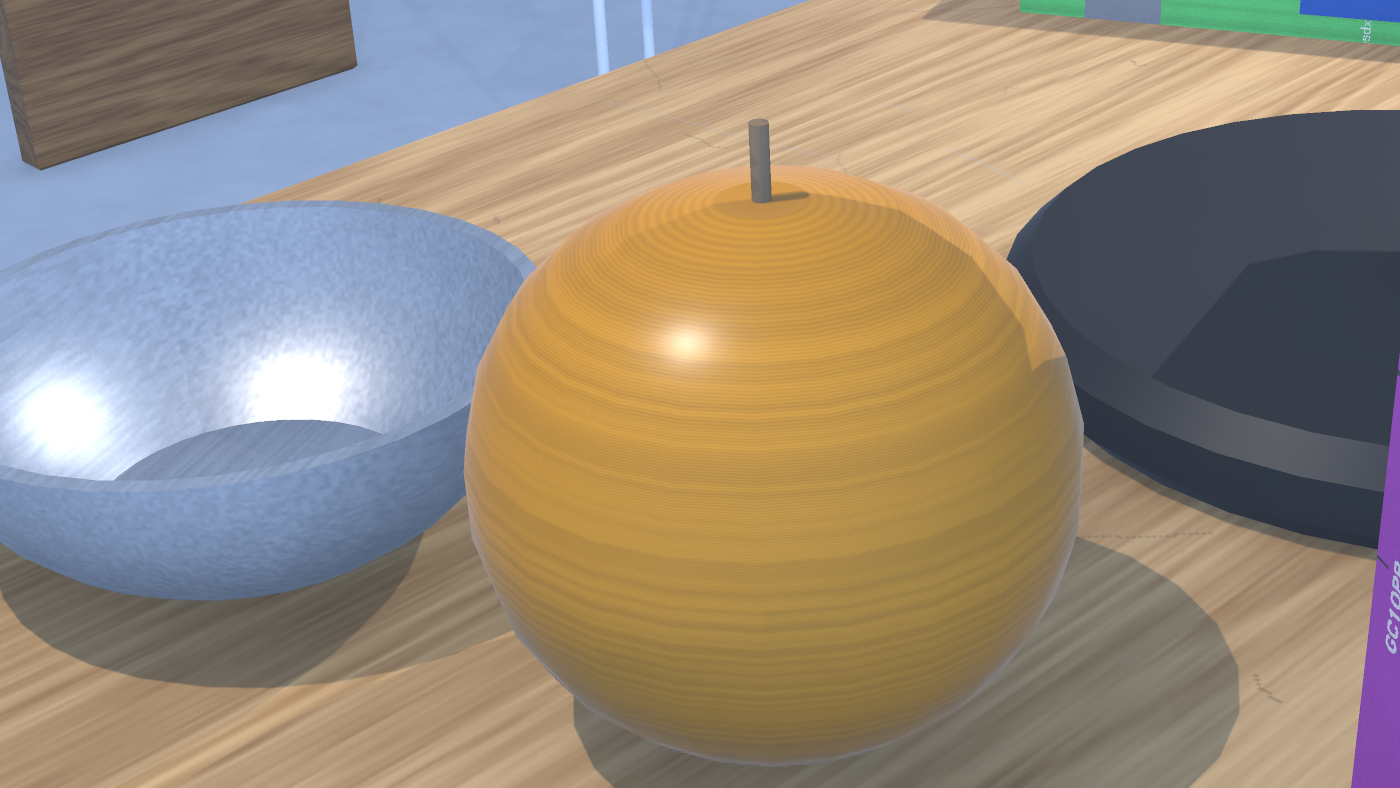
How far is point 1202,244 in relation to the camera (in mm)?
384

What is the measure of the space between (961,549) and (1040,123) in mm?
255

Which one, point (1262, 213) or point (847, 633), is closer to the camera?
point (847, 633)

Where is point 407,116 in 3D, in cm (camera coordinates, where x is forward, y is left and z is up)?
(227.3, 30.9, 29.4)

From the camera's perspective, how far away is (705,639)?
0.251 meters

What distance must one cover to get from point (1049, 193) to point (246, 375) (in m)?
0.176

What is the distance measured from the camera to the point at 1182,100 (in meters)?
0.497

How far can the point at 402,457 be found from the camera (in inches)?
11.89

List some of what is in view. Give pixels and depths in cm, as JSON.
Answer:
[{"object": "bowl", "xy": [242, 390], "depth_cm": 37.6}]

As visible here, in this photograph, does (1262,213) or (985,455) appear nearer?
(985,455)

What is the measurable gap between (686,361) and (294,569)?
88 millimetres

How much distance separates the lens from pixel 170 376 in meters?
0.373

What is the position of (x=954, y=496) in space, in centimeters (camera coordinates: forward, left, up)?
(25.0, -3.0, -1.2)

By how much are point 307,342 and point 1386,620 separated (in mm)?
201

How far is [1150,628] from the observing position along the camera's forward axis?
1.020 feet

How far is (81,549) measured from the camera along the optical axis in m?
0.301

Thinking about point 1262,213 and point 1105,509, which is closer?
point 1105,509

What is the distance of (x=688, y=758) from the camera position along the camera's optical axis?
290 millimetres
